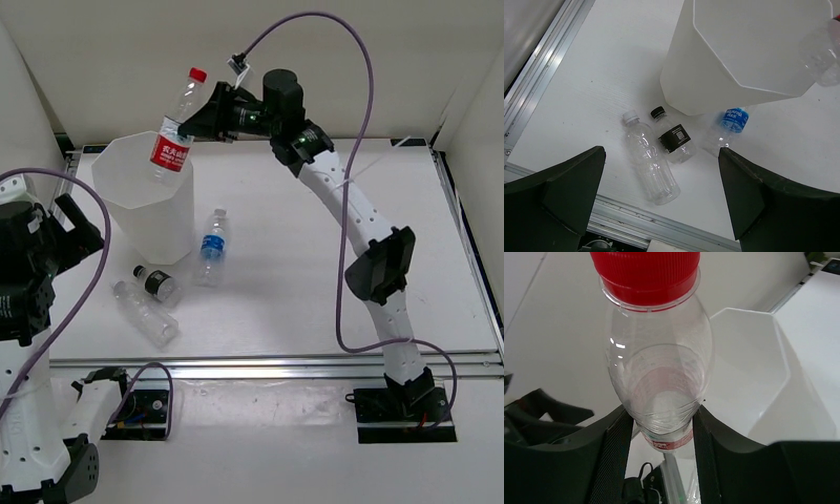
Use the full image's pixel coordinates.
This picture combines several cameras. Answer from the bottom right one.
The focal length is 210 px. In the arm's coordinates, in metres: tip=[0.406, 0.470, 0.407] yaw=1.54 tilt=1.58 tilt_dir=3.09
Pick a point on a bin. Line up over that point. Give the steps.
Bin: at (756, 373)
Where the gripper would land: (830, 491)
Error right in the image ≈ 0.007 m (measured in the arm's xy plane; from this camera angle, the point appears left of the landing spot)
Error up in the image ≈ 0.150 m
Image right, in the arm's axes = (cos(yaw), sin(yaw)) = (cos(1.54), sin(1.54)) = (0.031, 1.000)
Image up, in the arm's axes = (-sin(yaw), cos(yaw)) = (-1.000, 0.031)
Move = error right × image right + error up × image up = 0.007 × (0.031, 1.000) + 0.150 × (-1.000, 0.031) = (-0.150, 0.012) m
Target = tip + move = (0.406, 0.470) + (-0.150, 0.012) = (0.256, 0.482) m
Length of the move = √((-0.150)² + 0.012²) = 0.150 m
Lined up to begin with (within 0.02 m)? 0.150 ≥ 0.02, so no
